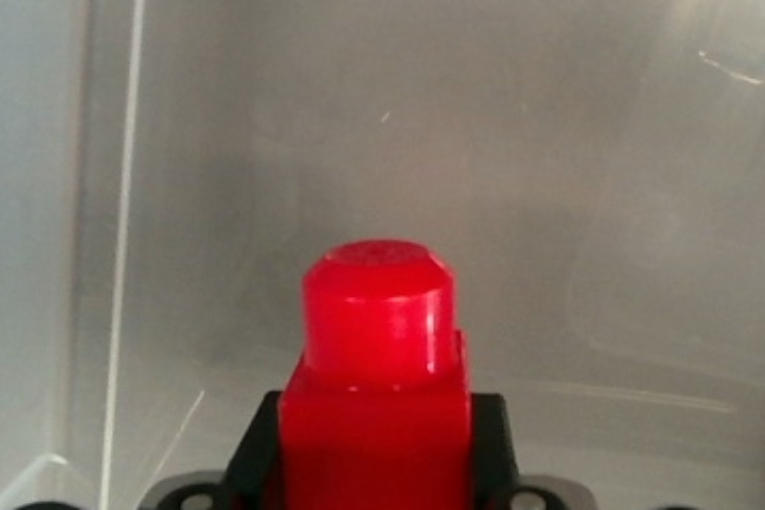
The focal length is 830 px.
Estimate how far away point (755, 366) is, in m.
0.216
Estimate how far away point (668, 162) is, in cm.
20.1
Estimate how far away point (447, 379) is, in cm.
14.4
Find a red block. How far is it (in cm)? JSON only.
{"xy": [377, 419], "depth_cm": 13.5}
